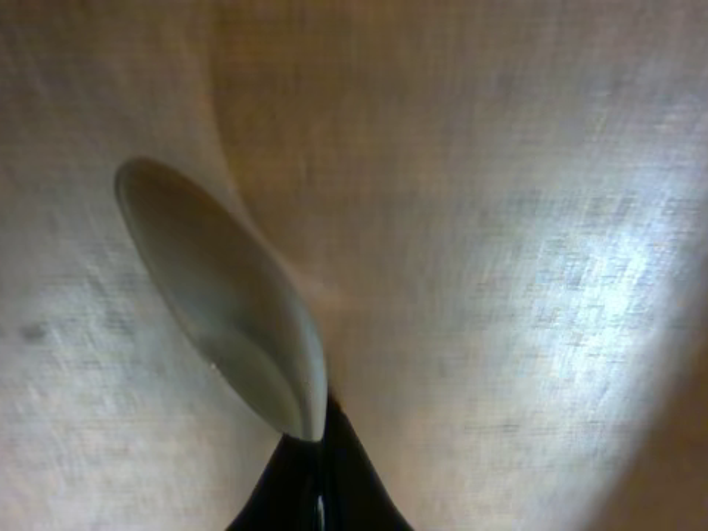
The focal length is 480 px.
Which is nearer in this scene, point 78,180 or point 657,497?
point 78,180

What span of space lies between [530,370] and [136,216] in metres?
0.073

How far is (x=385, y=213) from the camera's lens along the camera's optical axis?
70 millimetres

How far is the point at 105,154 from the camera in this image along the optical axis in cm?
6.2

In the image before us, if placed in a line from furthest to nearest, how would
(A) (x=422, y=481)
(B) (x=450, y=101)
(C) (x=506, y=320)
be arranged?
1. (A) (x=422, y=481)
2. (C) (x=506, y=320)
3. (B) (x=450, y=101)

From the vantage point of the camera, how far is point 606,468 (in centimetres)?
10.9

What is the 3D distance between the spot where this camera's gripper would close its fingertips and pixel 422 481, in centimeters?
3.0

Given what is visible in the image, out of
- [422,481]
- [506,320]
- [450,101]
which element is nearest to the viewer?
[450,101]

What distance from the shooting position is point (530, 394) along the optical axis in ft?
0.307

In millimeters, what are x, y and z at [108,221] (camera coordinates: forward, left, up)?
(67, 36, 6)

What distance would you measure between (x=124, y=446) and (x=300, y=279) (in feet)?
0.188

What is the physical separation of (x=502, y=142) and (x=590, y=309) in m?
0.035

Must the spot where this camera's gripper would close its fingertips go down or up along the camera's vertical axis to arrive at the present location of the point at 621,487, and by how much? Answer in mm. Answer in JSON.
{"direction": "down", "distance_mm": 18}

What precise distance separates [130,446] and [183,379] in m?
0.025

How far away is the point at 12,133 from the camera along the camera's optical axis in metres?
0.059

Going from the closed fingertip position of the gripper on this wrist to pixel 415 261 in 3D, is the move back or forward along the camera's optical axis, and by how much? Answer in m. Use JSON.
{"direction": "back", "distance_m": 0.020}

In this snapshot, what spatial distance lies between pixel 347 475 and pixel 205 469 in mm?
51

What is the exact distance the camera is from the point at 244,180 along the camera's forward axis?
0.215ft

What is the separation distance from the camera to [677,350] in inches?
3.50

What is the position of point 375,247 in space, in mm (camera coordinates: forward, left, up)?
(73, -3, 3)

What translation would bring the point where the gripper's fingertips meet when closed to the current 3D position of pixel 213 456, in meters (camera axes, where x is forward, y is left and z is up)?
(0.005, 0.023, -0.007)

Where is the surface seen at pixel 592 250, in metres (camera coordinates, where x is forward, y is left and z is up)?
(0.075, -0.036, 0.002)

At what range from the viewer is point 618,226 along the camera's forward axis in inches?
2.88

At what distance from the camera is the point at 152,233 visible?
6.9cm

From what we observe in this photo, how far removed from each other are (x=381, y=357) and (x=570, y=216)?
0.038m

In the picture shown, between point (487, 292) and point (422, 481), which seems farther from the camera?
point (422, 481)
